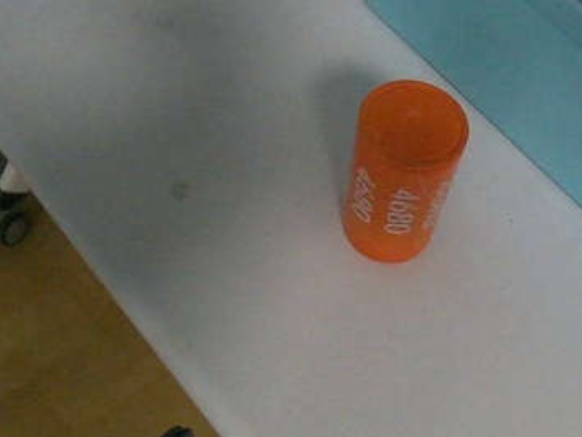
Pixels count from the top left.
From the lens, the spot at (x=177, y=221) is about 336mm away.
The spot at (x=12, y=391) and the spot at (x=549, y=178) are 982mm apart.
The distance from the spot at (x=305, y=188) to the spot at (x=177, y=221) is 67mm.
Measured from the camera, the spot at (x=305, y=188) is 348mm away.
Between the spot at (x=549, y=178) and the spot at (x=42, y=358), the object deeper in the scene is the spot at (x=42, y=358).
The z-distance from the camera to the spot at (x=4, y=375) is 1101mm.
From the viewpoint of this photo, the spot at (x=307, y=355) is 300mm away.
